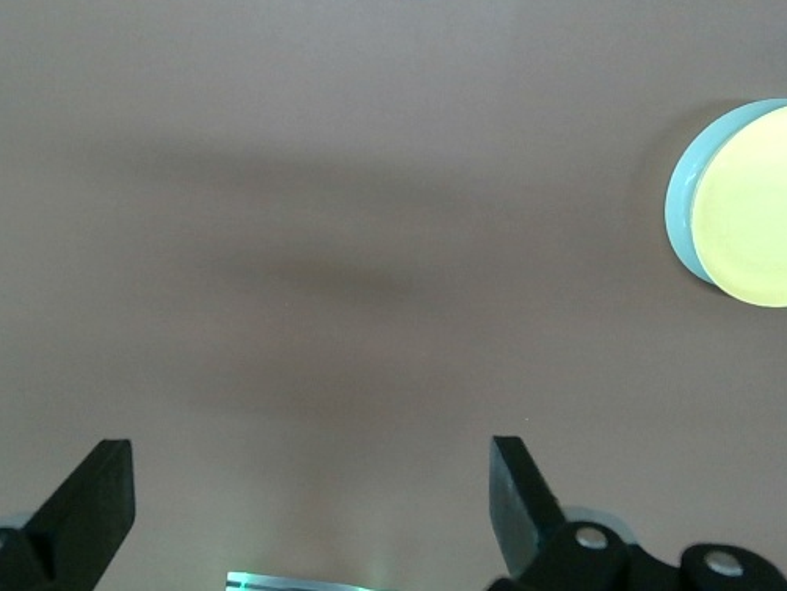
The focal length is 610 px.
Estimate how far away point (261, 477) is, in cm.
63.8
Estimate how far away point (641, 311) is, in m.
0.59
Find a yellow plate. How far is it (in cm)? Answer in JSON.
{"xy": [784, 203], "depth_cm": 50.7}
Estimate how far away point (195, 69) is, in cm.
51.8
